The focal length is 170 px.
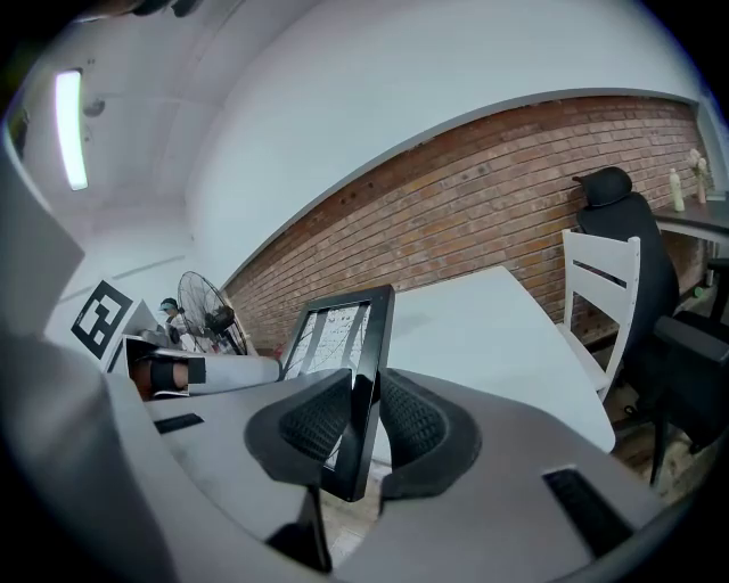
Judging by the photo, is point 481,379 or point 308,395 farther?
point 481,379

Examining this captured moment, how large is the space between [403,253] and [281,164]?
959mm

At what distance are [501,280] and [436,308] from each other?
0.279 metres

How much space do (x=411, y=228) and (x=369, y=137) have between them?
19.50 inches

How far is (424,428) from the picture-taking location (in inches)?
2.56

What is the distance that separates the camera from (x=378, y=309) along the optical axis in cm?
13.5

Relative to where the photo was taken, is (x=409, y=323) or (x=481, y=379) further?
(x=409, y=323)

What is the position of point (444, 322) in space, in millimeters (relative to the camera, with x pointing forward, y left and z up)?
(496, -239, -107)

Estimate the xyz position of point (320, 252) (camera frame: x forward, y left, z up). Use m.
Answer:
(1.162, 0.318, 0.246)

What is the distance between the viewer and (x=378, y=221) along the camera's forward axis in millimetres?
920

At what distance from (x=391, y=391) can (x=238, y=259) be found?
1.890 m

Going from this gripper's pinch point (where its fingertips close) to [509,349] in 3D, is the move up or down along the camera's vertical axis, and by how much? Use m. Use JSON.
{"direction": "down", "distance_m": 0.071}

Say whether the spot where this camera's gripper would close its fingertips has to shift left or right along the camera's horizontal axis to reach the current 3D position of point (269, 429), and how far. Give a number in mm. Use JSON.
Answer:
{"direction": "left", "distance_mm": 27}

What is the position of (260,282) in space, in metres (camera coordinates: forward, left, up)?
(1.639, 1.108, 0.049)

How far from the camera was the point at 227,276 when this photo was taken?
1.704 metres

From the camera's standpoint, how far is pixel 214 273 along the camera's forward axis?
74.64 inches

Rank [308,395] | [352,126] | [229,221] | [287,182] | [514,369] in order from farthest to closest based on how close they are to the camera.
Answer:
1. [229,221]
2. [287,182]
3. [352,126]
4. [514,369]
5. [308,395]

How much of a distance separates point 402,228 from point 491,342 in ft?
2.317

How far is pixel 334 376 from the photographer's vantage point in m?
0.095

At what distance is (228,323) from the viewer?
1059 millimetres

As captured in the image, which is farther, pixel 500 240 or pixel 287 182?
pixel 287 182

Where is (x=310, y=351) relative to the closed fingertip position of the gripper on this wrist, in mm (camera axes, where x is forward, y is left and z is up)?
(37, 42, -3)

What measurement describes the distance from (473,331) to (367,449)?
1.317ft

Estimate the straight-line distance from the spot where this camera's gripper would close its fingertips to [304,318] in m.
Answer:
0.083

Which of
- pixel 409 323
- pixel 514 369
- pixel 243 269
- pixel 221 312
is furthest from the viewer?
pixel 243 269

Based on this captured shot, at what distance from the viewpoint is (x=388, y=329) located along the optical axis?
128 millimetres

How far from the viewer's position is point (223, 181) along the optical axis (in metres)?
1.226
